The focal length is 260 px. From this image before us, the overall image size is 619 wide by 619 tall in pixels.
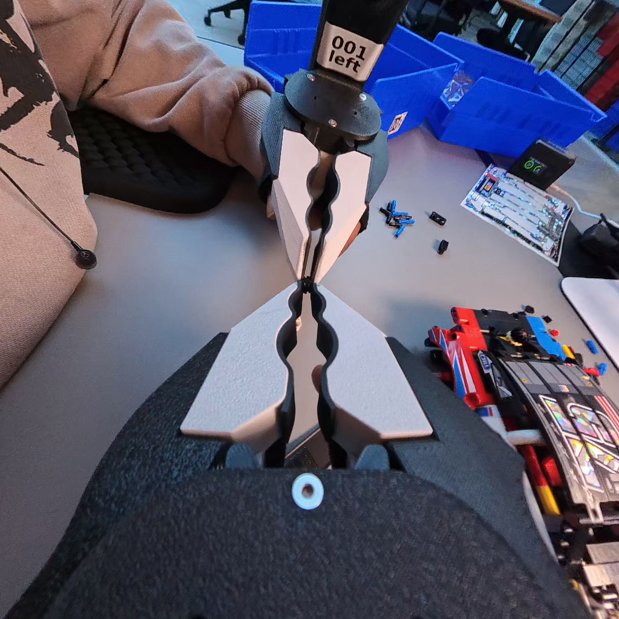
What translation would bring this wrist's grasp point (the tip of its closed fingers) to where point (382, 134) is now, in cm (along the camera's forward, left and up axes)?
(4.2, -5.4, 11.6)

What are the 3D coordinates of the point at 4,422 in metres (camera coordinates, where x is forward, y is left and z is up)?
(0.154, 0.181, -0.067)

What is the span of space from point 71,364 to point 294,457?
164 millimetres

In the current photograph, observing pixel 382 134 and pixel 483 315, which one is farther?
pixel 483 315

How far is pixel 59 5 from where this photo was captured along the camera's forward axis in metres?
0.218

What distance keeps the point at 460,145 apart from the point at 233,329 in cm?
62.0

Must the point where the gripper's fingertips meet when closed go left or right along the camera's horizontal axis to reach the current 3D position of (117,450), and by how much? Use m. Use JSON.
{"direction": "left", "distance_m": 0.044}

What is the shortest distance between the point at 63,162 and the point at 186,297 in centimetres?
13.7

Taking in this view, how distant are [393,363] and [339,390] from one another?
21mm

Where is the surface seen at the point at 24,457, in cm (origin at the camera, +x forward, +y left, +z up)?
(14.8, 16.2, -8.4)

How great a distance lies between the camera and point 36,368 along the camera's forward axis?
17.1 cm

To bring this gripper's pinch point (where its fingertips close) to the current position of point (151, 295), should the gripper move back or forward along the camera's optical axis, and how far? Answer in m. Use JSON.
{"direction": "forward", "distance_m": 0.061}

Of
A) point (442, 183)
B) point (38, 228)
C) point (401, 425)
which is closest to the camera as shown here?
point (401, 425)

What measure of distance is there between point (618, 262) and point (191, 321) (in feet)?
1.958

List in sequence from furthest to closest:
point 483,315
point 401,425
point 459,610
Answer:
point 483,315, point 401,425, point 459,610

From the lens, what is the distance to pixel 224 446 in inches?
2.40

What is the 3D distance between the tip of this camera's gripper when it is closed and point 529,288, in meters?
0.332

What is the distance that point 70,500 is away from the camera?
0.143 m

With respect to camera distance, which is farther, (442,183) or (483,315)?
(442,183)

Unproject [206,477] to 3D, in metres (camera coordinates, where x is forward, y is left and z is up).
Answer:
(0.051, 0.020, -0.033)

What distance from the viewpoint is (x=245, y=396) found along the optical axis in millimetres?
72

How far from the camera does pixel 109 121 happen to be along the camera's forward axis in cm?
28.2

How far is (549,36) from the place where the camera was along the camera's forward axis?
12.329 feet

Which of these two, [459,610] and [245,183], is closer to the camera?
[459,610]

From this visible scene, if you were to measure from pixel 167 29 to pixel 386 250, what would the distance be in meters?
0.316

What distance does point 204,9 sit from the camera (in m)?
2.346

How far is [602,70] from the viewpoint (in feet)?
10.776
